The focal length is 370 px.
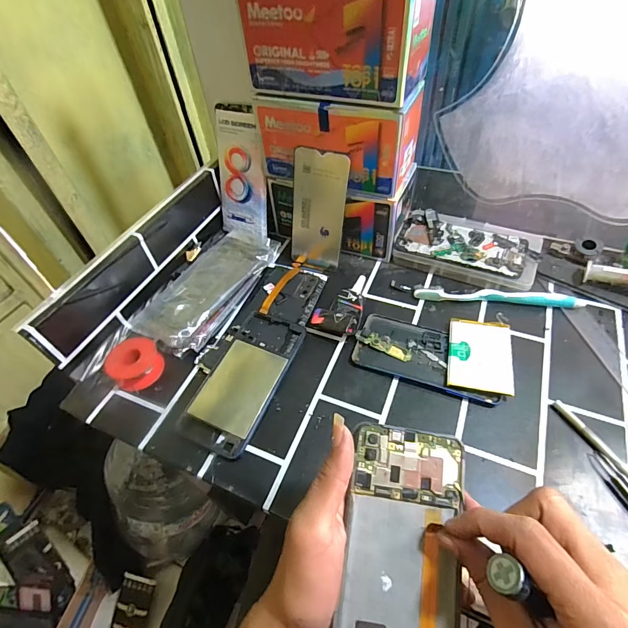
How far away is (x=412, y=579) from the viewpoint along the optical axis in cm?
21.8

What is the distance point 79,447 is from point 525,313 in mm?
1077

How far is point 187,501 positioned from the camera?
32.57 inches

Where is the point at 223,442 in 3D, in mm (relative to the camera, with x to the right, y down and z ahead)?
(-86, 123, 356)

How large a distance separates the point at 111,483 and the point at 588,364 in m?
0.893

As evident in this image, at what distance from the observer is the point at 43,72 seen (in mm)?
666

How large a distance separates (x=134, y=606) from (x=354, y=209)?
1038 mm

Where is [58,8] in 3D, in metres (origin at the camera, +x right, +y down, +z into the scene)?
(-0.461, -0.550, 0.668)

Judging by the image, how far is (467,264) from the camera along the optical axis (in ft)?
1.501

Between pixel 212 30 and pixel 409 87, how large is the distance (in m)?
0.274

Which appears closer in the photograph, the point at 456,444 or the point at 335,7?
the point at 456,444

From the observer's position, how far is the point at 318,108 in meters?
0.400

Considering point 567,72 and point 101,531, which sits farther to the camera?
point 101,531

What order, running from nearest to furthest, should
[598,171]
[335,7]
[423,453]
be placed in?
[423,453] → [335,7] → [598,171]

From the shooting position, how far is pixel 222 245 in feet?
1.665

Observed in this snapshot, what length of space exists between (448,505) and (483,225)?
39.0 cm

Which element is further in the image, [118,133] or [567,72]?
[118,133]

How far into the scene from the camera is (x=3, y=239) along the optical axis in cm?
81.9

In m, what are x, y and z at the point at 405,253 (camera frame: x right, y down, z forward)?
(0.120, -0.079, 0.484)

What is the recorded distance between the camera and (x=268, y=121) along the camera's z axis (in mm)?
435

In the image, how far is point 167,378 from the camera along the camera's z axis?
41.6 cm

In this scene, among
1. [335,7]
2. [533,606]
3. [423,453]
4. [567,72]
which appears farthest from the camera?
[567,72]

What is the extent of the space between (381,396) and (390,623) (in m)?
0.195
